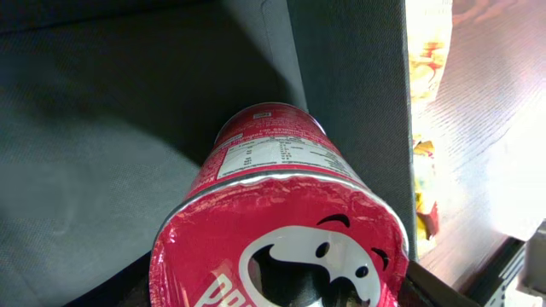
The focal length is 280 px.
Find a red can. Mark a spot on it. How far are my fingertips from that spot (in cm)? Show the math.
Where the fingertips would meet: at (272, 251), depth ≈ 9.5 cm
Red can: at (281, 235), depth ≈ 6.3 cm
Ahead = object depth − fingertip depth = 6.3 − 9.5 = -3.2 cm
Right of the fingertips ≈ 0.2 cm
Down from the fingertips ≈ -1.5 cm
Distance = √(ahead² + right² + down²) = √((-3.2)² + 0.2² + (-1.5)²) = 3.5 cm
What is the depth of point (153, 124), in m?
0.143
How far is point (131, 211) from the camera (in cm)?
14.6
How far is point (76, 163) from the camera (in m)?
0.128
